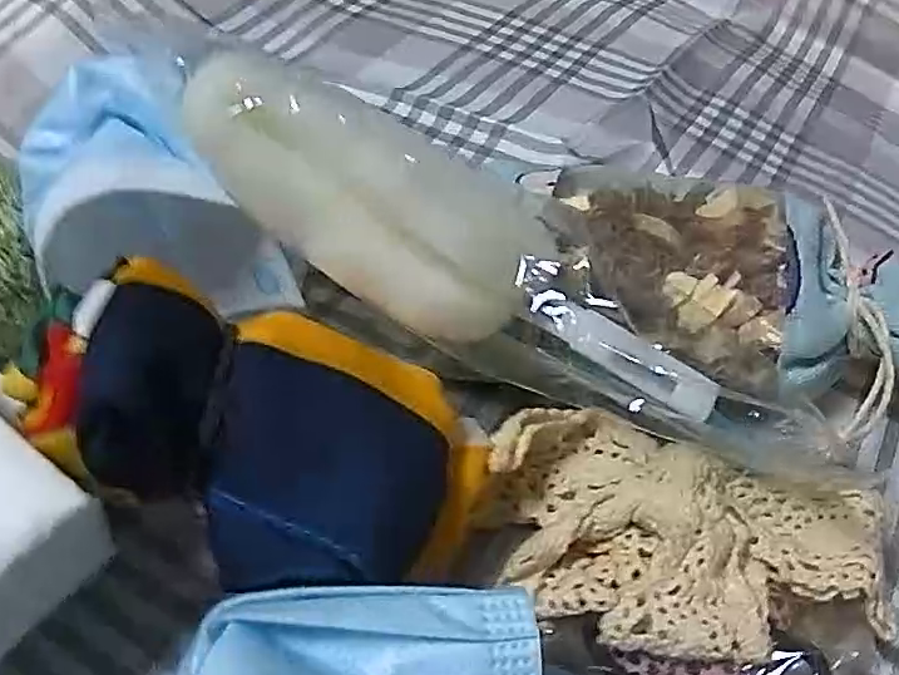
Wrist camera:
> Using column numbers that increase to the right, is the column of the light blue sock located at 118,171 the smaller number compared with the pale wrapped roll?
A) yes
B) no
A)
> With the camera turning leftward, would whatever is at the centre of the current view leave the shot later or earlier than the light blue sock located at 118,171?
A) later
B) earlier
B)
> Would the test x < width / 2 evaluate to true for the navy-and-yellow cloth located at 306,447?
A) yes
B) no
A)
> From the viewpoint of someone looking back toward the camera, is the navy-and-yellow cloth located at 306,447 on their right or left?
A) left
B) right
B)
